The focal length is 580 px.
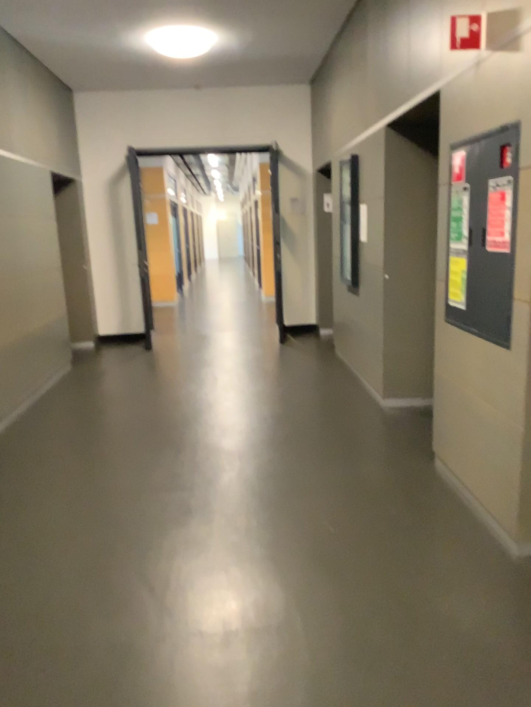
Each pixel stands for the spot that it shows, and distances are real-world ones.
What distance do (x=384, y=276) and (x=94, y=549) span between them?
110 inches

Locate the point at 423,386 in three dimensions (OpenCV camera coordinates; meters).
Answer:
(1.20, 0.27, 4.45)

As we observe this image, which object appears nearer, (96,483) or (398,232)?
(96,483)

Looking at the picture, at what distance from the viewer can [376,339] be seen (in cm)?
453

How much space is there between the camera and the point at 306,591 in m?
2.31

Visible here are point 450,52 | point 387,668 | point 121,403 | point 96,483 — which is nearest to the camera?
point 387,668

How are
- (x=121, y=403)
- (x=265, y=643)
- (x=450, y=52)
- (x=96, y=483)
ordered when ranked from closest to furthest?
(x=265, y=643) → (x=450, y=52) → (x=96, y=483) → (x=121, y=403)

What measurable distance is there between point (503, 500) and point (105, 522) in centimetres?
190

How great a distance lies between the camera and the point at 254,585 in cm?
237

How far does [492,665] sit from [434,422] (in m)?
1.67

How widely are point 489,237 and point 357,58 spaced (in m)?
2.97

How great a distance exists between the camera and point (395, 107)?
3.63 meters

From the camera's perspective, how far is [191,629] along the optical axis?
213 cm

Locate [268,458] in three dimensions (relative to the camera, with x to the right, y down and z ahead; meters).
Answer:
(0.01, 0.68, 3.67)

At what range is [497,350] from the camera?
2488 millimetres

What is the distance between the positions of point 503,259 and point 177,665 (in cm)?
198

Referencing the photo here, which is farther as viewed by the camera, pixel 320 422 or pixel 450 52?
pixel 320 422

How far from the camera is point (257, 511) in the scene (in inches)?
117

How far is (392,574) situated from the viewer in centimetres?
240

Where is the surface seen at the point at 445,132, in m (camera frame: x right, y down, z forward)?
(0.92, -1.13, 2.99)

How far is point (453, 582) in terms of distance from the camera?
2322 mm

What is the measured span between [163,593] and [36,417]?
2819mm

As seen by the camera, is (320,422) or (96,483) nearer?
(96,483)
